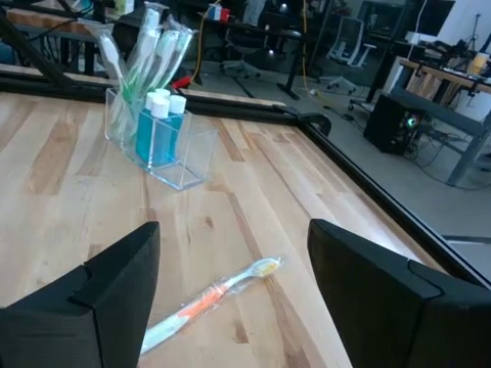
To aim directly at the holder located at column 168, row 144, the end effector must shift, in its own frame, down.
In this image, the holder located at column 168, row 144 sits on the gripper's left.
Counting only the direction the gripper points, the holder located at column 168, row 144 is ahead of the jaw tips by 358 mm.
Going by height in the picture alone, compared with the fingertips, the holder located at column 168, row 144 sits higher.
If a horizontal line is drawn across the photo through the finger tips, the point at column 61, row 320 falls below it.
